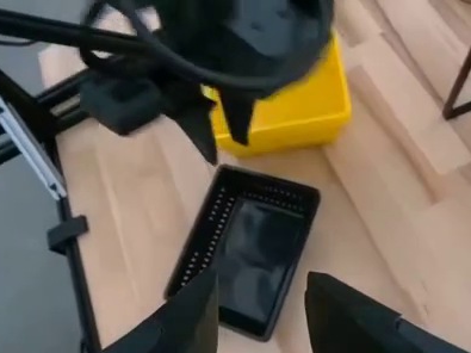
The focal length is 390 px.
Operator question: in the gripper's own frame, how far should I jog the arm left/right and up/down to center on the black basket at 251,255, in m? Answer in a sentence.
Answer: To line the gripper up with the black basket at 251,255 in its own frame, it should move 0.013 meters right and 0.141 meters down.
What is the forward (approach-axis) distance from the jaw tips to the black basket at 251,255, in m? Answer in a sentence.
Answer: Along the tool axis, the black basket at 251,255 sits beyond the tool tip by 0.304 meters.
